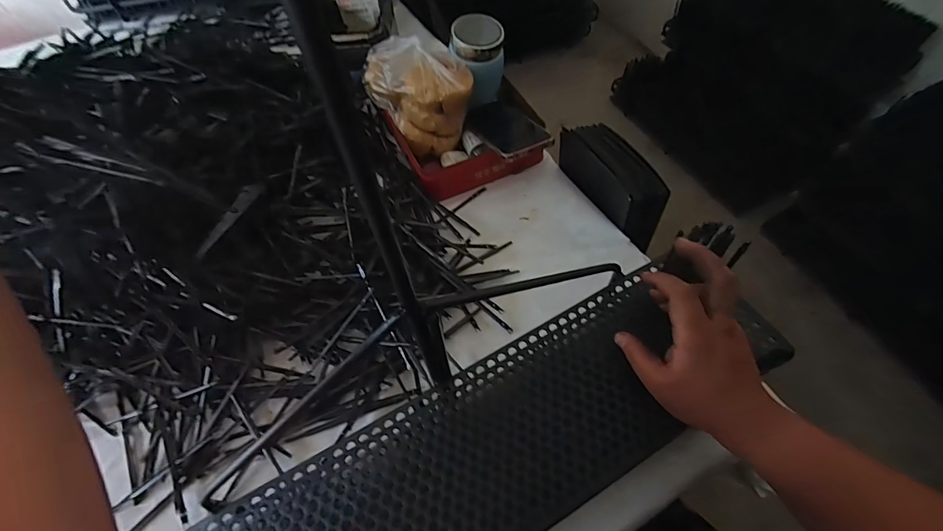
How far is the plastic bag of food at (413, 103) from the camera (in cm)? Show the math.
Edges: (418, 37), (418, 157)
Actual size ≈ 17.9 cm
Apparent size = 157 - 37 = 120 px
Focal length ≈ 420 px
Depth = focal length * actual size / apparent size = 420 * 17.9 / 120 = 62.6 cm
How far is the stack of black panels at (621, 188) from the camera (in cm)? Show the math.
Edges: (563, 128), (658, 223)
Actual size ≈ 17.8 cm
Apparent size = sqrt((658 - 563)^2 + (223 - 128)^2) = 134 px
Depth = focal length * actual size / apparent size = 420 * 17.8 / 134 = 55.8 cm
